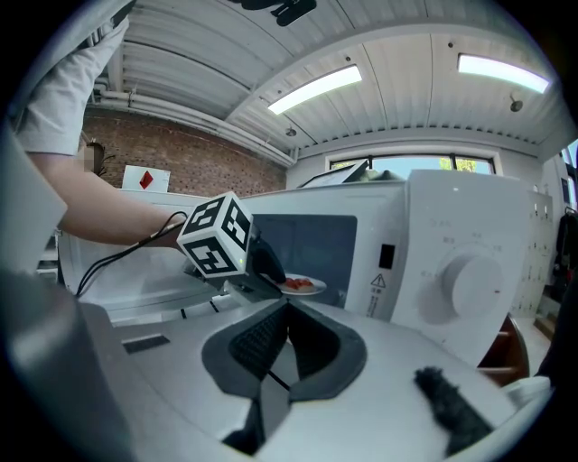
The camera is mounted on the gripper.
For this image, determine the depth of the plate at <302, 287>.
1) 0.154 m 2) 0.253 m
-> 2
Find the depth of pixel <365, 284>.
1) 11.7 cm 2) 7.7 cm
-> 1
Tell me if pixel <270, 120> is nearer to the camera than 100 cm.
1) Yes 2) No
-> 2
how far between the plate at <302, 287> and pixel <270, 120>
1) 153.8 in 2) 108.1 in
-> 2
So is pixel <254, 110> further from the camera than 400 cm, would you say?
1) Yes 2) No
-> 2
